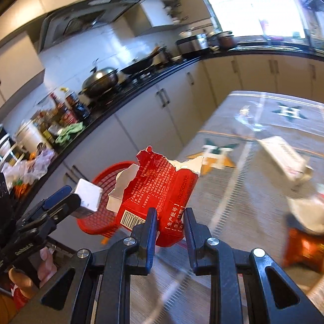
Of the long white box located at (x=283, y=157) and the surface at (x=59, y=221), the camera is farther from the long white box located at (x=283, y=157).
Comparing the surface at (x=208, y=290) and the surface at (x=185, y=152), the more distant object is the surface at (x=185, y=152).
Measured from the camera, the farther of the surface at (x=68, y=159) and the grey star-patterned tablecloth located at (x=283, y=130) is the surface at (x=68, y=159).
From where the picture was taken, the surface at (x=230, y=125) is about 34.0 centimetres away.
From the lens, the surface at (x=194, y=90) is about 130.7 centimetres away.
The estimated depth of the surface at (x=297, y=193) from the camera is 16.1 centimetres.
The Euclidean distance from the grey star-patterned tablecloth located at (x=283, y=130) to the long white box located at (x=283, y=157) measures 11.0 centimetres.
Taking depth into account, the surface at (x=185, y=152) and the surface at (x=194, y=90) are 120.3 centimetres apart.
